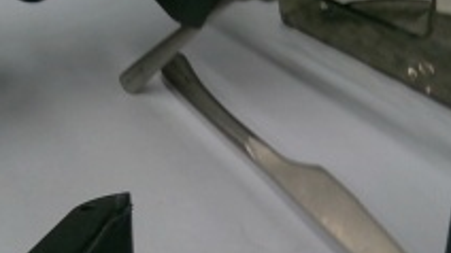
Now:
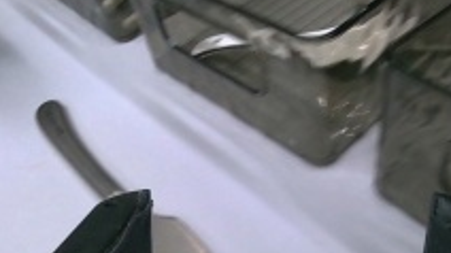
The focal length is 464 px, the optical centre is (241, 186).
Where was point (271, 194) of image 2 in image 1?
[425, 148]
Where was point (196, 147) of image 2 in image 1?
[334, 100]
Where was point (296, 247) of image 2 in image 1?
out of view
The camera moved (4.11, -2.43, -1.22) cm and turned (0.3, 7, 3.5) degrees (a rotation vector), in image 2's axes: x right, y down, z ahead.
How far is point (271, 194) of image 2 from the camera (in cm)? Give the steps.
Same point in image 1: (425, 148)
Lens distortion: small
Corrected for the turn = (425, 148) rotated by (-0.3, -7, -3.5) degrees = (360, 143)
Shift in x = 360 - 271 = 89 px
Pixels from centre = 360 - 241 = 119 px
Depth = (focal length × move right - pixels from centre × move ahead) / shift = (464 × 4.11 - 119 × (-1.22)) / 89 = (1907.04 - (-145.18)) / 89 = 2052.22 / 89 = 23.1 cm
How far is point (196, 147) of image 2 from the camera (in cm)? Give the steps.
Same point in image 1: (334, 100)
Lens distortion: small
Corrected for the turn = (334, 100) rotated by (-0.3, -7, -3.5) degrees = (271, 100)
Shift in x = 271 - 196 = 75 px
Pixels from centre = 271 - 241 = 30 px
Depth = (focal length × move right - pixels from centre × move ahead) / shift = (464 × 4.11 - 30 × (-1.22)) / 75 = (1907.04 - (-36.6)) / 75 = 1943.64 / 75 = 25.9 cm
